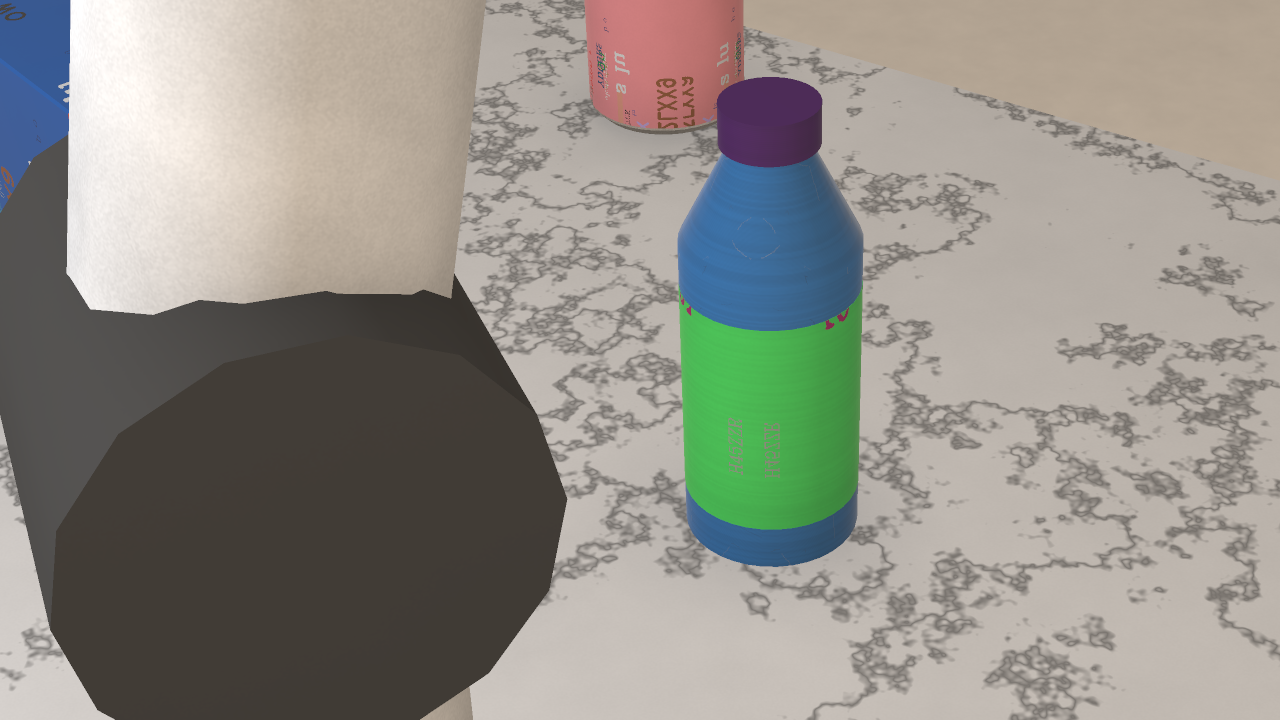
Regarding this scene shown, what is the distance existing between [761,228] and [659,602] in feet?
0.412

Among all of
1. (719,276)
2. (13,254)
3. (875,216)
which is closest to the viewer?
(13,254)

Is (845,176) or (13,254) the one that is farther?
(845,176)

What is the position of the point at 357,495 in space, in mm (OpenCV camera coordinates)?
(-52, 25, 401)

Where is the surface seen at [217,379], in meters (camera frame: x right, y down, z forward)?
(-0.073, 0.003, 0.377)

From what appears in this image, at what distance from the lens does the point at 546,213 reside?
2.845 feet

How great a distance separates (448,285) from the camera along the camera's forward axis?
42.2 centimetres

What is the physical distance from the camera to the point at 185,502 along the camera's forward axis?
389 mm

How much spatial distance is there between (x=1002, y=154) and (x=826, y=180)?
279 mm

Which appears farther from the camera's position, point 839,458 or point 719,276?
point 839,458

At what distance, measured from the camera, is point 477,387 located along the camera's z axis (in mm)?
398

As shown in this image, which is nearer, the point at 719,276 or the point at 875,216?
the point at 719,276

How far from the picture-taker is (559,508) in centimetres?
42.0

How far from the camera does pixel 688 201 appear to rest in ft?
2.856

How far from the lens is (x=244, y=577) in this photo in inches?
15.83

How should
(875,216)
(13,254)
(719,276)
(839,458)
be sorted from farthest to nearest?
(875,216)
(839,458)
(719,276)
(13,254)

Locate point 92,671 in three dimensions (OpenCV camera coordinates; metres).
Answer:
(-0.100, 0.057, 0.401)

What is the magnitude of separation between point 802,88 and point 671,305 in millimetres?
193

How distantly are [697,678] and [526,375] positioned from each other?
16.8cm

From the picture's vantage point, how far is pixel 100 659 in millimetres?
400

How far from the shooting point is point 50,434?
15.71 inches

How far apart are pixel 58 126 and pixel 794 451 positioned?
23.6 cm

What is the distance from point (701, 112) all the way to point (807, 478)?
0.922 feet
